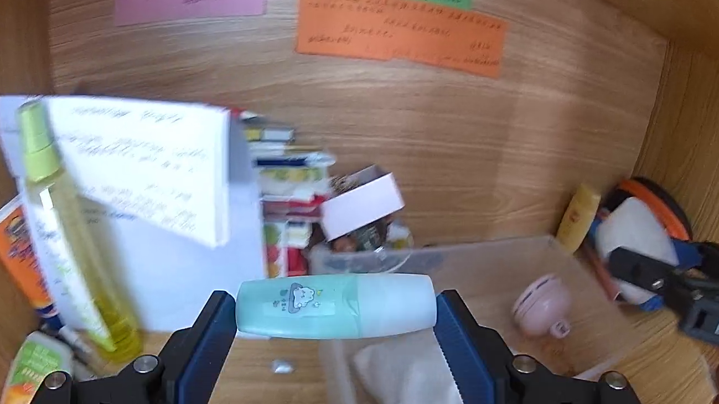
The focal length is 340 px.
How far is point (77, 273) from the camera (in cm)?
17.6
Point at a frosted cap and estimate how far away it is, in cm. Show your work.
Location: (396, 305)
Edges: (395, 273), (398, 334)
Size in the image = √((398 − 395)² + (334 − 273)²) = 61 px
Physical size ≈ 2.0 cm
Distance = focal length × physical size ÷ size in the image = 340 × 2.0 ÷ 61 = 11.1 cm
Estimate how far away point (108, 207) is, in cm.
20.5
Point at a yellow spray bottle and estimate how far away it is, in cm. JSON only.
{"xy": [70, 233], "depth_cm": 16.7}
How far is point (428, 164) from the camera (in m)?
0.357
